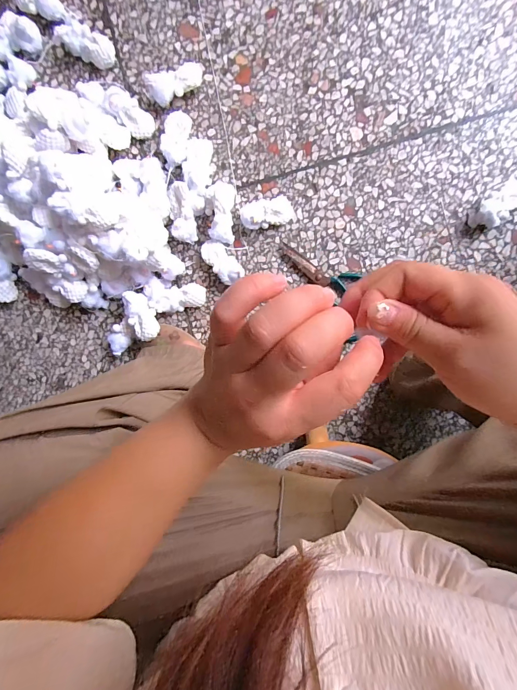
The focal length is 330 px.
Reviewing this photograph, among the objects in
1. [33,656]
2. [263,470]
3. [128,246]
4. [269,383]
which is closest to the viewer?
[269,383]

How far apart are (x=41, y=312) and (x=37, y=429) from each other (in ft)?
1.429

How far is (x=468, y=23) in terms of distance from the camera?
20.18 inches

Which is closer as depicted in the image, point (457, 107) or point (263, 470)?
point (263, 470)

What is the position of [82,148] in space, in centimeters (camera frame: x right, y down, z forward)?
(-30.1, -33.6, 55.9)

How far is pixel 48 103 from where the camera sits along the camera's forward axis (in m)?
0.503

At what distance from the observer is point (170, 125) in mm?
554

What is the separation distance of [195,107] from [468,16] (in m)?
0.453

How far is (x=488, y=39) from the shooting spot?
0.513 meters

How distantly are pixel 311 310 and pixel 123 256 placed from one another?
17.42 inches

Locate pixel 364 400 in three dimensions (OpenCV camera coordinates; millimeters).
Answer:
(195, 101, 599)

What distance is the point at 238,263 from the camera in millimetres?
583

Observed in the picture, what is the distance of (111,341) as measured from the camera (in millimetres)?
593

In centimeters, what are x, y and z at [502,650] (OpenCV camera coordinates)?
(10.4, 13.0, 13.9)

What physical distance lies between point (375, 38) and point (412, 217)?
0.289m

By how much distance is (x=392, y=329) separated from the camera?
0.181 meters

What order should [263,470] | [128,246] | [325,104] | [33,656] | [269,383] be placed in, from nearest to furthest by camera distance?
[269,383], [33,656], [263,470], [128,246], [325,104]

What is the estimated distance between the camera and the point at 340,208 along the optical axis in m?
0.559

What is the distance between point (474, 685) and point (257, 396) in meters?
0.137

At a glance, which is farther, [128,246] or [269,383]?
[128,246]

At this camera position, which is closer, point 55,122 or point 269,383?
point 269,383

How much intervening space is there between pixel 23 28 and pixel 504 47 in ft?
2.544

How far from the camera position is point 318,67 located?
53.8cm
